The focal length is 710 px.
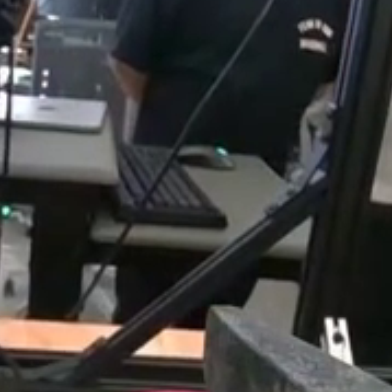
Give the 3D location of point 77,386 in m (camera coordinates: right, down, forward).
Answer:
(-0.113, 0.182, 0.666)

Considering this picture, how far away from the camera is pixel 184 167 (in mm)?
1368

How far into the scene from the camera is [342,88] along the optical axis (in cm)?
65.4

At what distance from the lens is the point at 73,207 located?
96.5 centimetres

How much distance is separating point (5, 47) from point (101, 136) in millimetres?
558

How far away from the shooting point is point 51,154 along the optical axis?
1.02 metres

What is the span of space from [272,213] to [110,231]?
0.37 meters

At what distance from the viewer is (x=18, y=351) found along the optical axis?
696 millimetres

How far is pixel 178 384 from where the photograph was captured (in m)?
0.70

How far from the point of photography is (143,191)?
106.2 centimetres

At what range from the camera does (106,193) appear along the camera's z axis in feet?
3.41

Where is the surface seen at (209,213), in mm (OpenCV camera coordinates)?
(13, 25, 1023)

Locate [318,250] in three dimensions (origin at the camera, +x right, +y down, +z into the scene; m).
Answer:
(0.104, 0.050, 0.677)

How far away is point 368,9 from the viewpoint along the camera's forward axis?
2.061 feet
